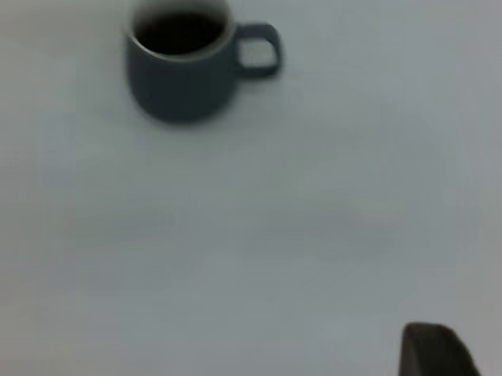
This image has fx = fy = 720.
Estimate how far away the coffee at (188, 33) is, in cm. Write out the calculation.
Physical span: about 6.5 cm
Edges: (135, 33), (220, 33)
Span in pixels = 220 - 135 = 85 px
Depth = focal length * physical span / span in pixels = 720 * 6.5 / 85 = 55.1 cm
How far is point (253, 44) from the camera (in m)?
0.63
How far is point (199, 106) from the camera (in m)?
0.58
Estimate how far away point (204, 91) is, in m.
0.56
